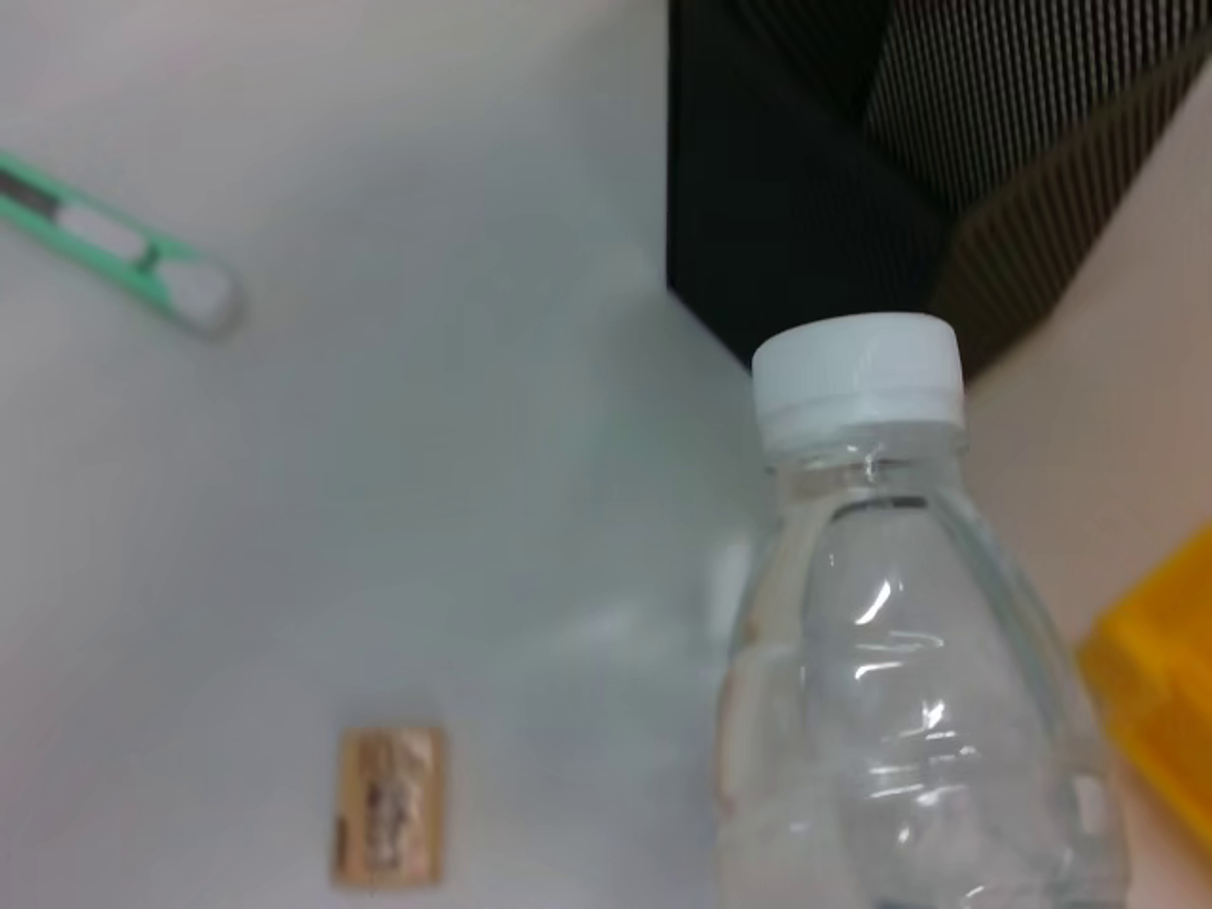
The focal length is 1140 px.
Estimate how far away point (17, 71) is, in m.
0.33
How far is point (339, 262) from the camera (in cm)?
30.7
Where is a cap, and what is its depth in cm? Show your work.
Pixel: (830, 377)
Endpoints: (848, 316), (864, 425)
Size in pixels = sqrt((864 - 848)^2 + (425 - 316)^2) = 110 px
Physical size: about 1.7 cm
Depth = focal length * physical size / size in pixels = 1140 * 1.7 / 110 = 17.6 cm
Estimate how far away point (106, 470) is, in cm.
28.7
